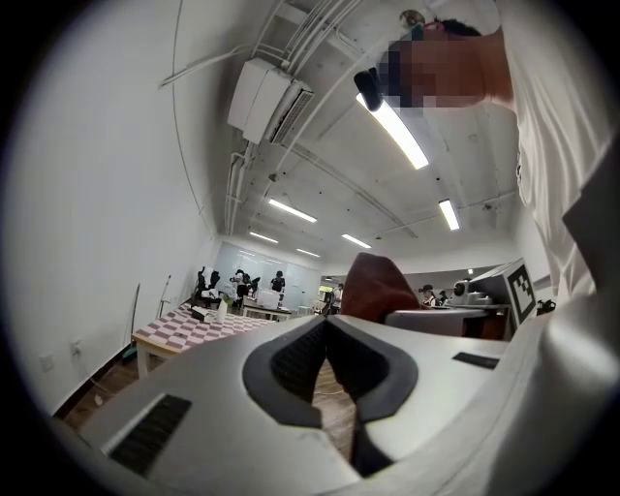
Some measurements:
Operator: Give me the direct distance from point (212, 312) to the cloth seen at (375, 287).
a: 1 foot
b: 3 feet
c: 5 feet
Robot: c
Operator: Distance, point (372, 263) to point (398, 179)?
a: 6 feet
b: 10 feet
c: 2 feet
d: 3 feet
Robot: b
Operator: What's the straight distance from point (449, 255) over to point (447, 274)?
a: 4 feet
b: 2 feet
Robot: b
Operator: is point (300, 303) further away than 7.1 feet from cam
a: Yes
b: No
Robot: a
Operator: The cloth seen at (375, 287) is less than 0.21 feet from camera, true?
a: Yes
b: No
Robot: b
